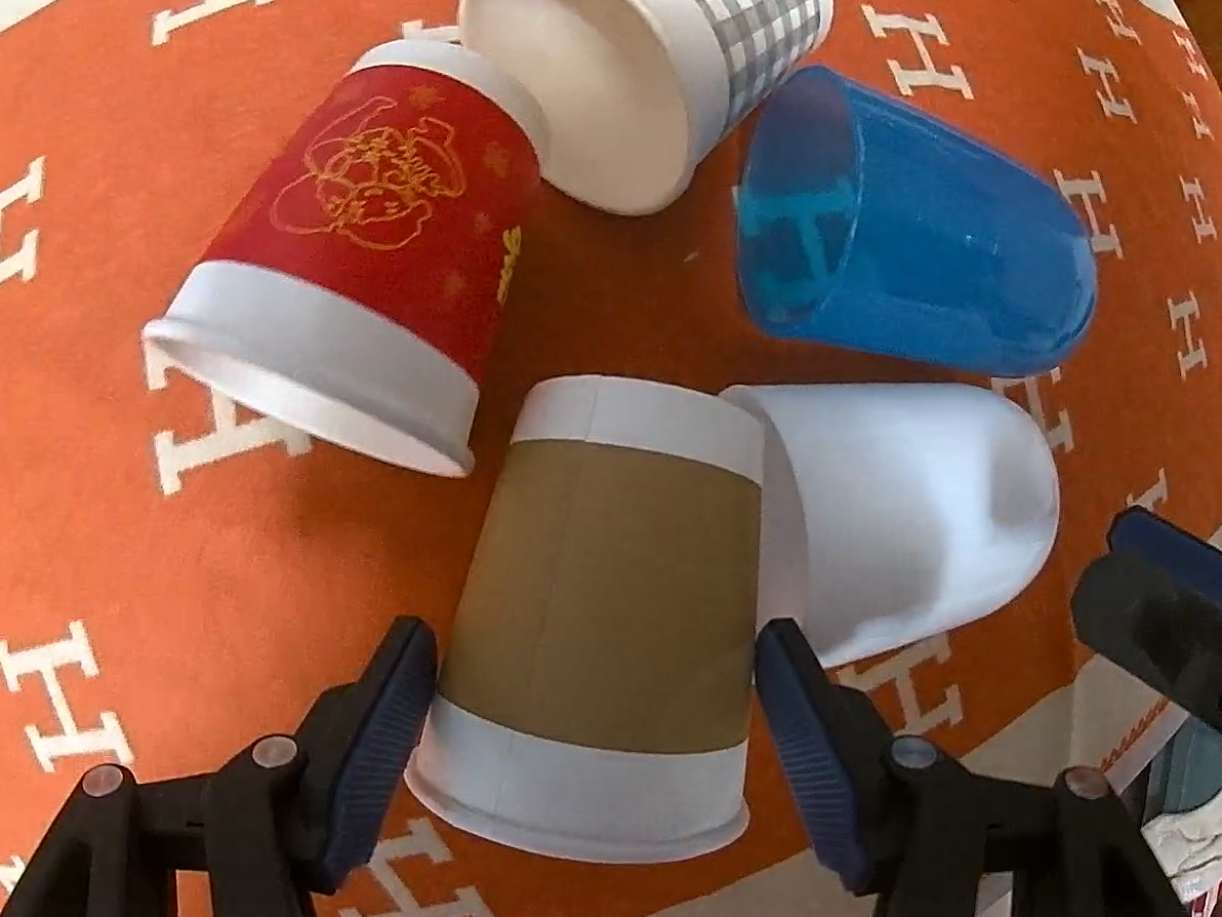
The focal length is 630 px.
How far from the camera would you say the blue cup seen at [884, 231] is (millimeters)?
Estimated at 118 millimeters.
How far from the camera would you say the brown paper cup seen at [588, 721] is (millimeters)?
Estimated at 96 millimeters.
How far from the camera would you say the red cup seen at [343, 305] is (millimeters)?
Estimated at 91 millimeters.
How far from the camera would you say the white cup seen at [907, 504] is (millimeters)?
Estimated at 120 millimeters.
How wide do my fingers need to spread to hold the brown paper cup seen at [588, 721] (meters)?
Close to 0.055 meters.
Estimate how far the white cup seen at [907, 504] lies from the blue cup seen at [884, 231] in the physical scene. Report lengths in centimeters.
Estimated: 5.8 centimeters.
